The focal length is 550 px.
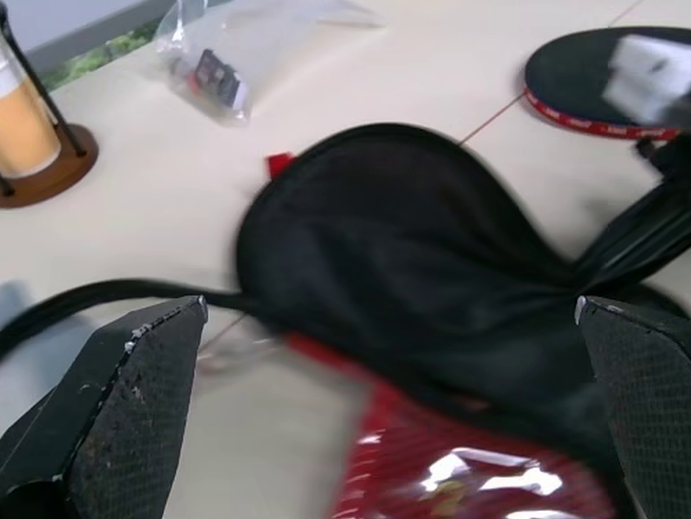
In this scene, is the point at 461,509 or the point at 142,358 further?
the point at 461,509

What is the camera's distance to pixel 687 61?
217 millimetres

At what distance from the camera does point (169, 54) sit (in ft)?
1.701

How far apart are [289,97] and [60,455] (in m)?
0.450

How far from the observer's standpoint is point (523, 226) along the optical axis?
12.12 inches

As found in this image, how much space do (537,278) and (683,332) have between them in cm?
22.0

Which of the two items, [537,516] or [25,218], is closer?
[537,516]

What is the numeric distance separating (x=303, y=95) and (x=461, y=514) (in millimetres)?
366

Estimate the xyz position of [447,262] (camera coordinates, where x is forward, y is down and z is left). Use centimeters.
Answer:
(30.4, 0.2, -5.6)

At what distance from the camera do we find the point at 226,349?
0.295 m

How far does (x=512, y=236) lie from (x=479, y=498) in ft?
0.472

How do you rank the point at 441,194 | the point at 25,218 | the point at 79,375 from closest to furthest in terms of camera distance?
1. the point at 79,375
2. the point at 441,194
3. the point at 25,218

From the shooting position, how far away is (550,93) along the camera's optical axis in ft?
1.355

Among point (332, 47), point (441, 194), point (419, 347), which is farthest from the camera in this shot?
point (332, 47)

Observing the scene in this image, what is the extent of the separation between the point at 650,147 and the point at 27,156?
424mm

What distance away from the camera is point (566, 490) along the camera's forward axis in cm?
22.3

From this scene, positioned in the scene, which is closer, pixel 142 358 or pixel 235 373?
pixel 142 358

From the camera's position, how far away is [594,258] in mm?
273

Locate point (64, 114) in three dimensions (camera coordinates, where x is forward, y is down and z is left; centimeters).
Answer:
(51.3, -13.7, 26.6)

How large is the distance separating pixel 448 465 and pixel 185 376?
0.582 ft

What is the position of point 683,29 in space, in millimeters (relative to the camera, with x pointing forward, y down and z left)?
(453, -191, -280)

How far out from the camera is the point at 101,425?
6.2cm

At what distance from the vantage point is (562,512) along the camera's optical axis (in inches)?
8.57
